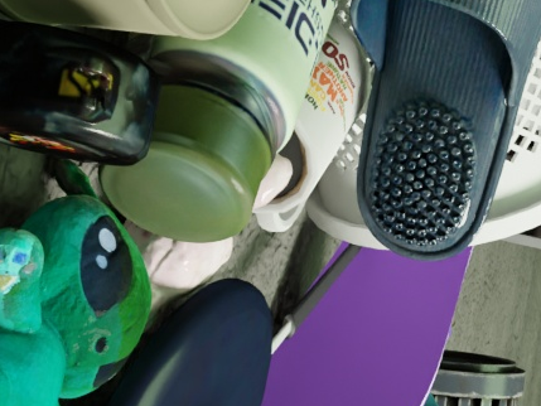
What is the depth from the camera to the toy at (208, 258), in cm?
55.1
